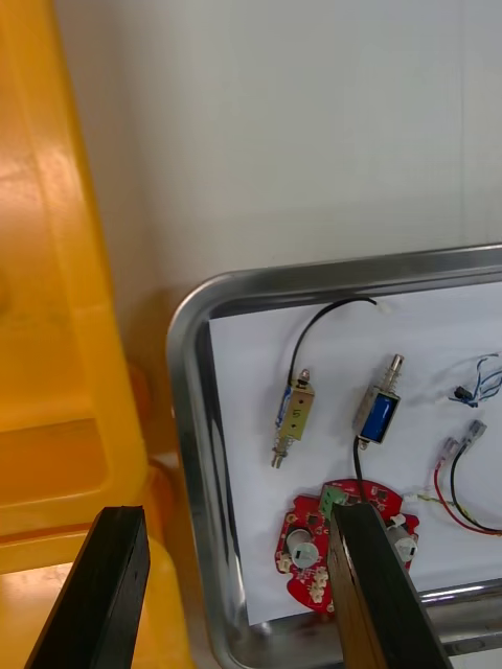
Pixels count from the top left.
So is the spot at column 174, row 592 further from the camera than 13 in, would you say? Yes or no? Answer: No
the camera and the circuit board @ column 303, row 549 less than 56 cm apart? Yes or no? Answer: Yes
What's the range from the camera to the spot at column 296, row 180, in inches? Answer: Around 8.5 in.
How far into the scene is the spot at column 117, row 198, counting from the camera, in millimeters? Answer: 209 mm, roughly.
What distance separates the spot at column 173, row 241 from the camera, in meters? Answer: The camera is 0.216 m from the spot at column 173, row 241.
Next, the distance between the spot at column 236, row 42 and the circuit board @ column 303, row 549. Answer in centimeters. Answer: 27.4 cm or so.
